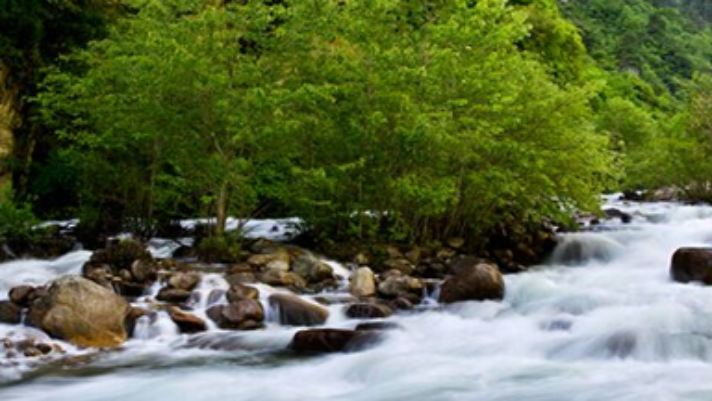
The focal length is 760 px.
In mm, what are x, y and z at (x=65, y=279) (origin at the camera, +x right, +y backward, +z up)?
(-3562, -9331, -963)

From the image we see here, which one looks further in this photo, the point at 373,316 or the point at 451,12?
the point at 451,12

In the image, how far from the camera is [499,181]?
13815 millimetres

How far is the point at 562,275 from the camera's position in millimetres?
13991

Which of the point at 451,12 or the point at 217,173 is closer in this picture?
the point at 217,173

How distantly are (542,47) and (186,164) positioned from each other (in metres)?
24.6

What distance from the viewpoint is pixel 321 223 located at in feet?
46.8

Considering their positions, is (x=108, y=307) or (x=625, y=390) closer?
(x=625, y=390)

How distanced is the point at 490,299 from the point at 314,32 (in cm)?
556

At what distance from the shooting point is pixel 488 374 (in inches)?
329

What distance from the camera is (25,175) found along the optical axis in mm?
15881

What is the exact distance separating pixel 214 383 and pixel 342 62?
725cm

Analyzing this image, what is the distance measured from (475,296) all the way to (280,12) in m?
5.90

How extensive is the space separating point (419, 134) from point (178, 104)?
13.5ft

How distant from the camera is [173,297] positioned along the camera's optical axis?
10599 millimetres

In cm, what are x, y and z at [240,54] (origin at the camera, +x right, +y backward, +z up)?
(-198, -1290, 249)

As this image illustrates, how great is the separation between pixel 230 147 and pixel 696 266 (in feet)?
26.7

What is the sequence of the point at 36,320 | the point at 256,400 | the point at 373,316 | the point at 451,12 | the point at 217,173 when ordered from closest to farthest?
the point at 256,400, the point at 36,320, the point at 373,316, the point at 217,173, the point at 451,12

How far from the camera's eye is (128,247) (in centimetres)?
1199

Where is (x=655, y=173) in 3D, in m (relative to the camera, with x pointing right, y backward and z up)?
(11.04, -28.03, 1.00)

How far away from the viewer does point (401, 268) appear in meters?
13.2

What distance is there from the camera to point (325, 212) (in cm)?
1410

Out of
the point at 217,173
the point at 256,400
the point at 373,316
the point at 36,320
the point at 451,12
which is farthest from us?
the point at 451,12
